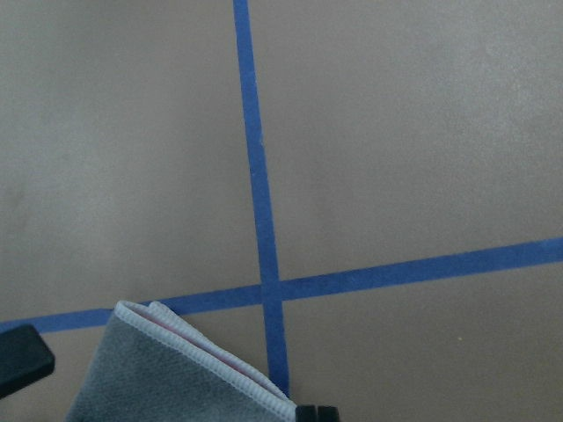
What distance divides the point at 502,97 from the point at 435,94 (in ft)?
0.100

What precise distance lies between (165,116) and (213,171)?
0.055 meters

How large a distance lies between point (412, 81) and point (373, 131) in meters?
0.033

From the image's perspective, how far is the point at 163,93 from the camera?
262 millimetres

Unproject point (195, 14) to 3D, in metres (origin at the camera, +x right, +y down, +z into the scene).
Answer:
(-0.058, -0.131, 0.272)

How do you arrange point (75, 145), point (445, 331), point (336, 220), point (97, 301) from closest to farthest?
point (445, 331) < point (336, 220) < point (97, 301) < point (75, 145)

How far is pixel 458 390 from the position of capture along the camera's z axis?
0.168 m

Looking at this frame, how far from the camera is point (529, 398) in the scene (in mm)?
160

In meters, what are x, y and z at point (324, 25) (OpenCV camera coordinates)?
(0.025, -0.108, 0.238)

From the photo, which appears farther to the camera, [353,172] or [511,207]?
[353,172]

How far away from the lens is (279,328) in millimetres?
198

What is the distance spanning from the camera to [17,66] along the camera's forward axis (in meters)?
0.318

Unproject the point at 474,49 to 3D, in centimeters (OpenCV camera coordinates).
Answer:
(9.8, -8.1, 20.5)

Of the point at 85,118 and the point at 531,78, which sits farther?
the point at 85,118

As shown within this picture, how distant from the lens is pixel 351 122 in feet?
0.707

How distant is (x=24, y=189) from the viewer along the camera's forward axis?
0.915ft

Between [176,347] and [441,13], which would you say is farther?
[441,13]

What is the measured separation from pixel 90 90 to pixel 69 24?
0.071 m

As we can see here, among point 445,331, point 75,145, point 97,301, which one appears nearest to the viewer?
point 445,331

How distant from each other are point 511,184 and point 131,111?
225mm

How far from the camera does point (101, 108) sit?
0.276 meters

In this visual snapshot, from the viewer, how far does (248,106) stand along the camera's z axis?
0.782 ft

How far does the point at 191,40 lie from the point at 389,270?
19.4 centimetres
